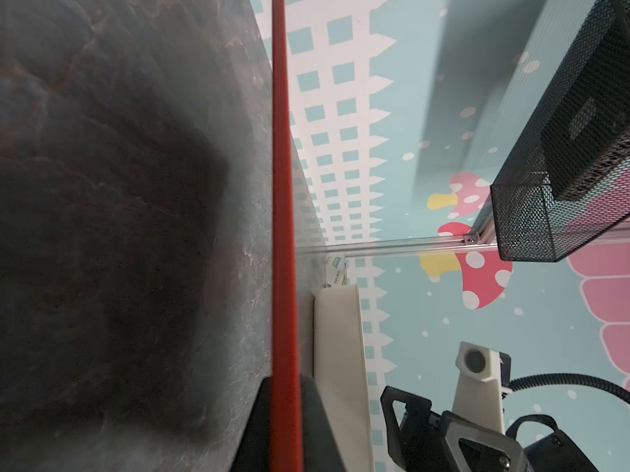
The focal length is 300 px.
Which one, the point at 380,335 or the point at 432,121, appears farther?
the point at 380,335

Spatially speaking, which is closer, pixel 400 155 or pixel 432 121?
pixel 432 121

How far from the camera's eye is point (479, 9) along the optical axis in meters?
0.365

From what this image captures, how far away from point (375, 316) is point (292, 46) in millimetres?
711

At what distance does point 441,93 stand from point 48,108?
1.643ft

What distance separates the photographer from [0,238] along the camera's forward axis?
0.201 ft

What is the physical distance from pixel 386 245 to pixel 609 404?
55.5cm

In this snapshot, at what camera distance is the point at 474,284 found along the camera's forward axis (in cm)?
90.0

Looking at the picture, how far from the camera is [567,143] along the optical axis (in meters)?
0.382

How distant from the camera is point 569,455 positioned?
1.103ft

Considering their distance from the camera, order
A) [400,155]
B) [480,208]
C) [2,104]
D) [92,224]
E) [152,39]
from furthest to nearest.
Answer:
1. [480,208]
2. [400,155]
3. [152,39]
4. [92,224]
5. [2,104]

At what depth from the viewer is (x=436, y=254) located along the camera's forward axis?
944 mm

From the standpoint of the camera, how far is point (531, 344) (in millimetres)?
829

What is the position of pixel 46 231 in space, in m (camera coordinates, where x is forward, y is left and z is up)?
(0.072, 0.072, 0.001)

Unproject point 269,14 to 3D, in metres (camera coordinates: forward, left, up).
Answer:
(0.338, 0.055, 0.244)

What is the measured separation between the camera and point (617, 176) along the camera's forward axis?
35.2cm

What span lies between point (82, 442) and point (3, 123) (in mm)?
84

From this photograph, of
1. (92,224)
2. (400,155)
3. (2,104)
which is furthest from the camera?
(400,155)

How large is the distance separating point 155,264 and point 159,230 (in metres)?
0.014

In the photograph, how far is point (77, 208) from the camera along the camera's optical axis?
0.082m

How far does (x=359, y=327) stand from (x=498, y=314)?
0.564 meters

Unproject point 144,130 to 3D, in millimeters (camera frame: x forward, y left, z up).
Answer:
(115, 71, 41)

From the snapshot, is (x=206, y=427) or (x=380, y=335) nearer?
(x=206, y=427)
